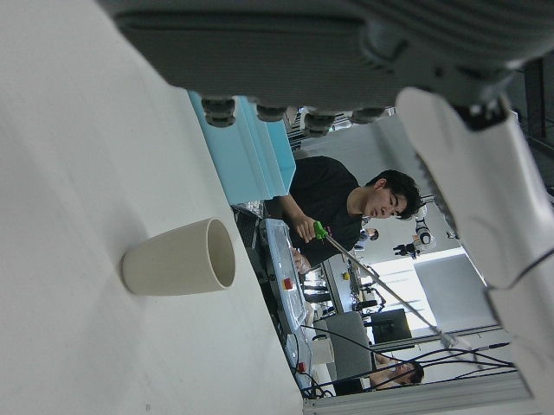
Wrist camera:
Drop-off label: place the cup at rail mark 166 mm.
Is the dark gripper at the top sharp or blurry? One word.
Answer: Blurry
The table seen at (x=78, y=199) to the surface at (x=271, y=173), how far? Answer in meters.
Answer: 0.421
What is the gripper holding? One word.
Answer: Nothing
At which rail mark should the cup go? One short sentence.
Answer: The cup should go at the 166 mm rail mark.
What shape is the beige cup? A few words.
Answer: A tapered cylinder
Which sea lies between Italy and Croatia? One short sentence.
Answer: The Adriatic Sea lies between Italy and Croatia.
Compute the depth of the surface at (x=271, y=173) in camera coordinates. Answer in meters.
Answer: 0.765
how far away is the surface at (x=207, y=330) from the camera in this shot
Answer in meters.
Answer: 0.589
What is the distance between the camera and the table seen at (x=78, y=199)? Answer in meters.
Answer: 0.390
